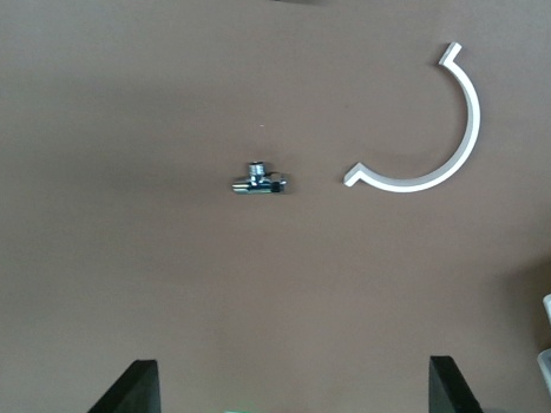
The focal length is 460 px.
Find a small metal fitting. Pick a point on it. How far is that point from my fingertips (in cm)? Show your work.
Where the fingertips would meet: pixel (297, 367), depth: about 16.4 cm
Small metal fitting: pixel (260, 183), depth: about 53.3 cm
Ahead = object depth - fingertip depth = 53.3 - 16.4 = 36.9 cm
Right of the fingertips: about -6.6 cm
Down from the fingertips: about -7.6 cm
Straight-line distance = sqrt(ahead^2 + right^2 + down^2) = sqrt(36.9^2 + (-6.6)^2 + (-7.6)^2) = 38.2 cm
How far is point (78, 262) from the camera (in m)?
0.59
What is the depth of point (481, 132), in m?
0.52
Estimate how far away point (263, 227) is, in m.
0.57
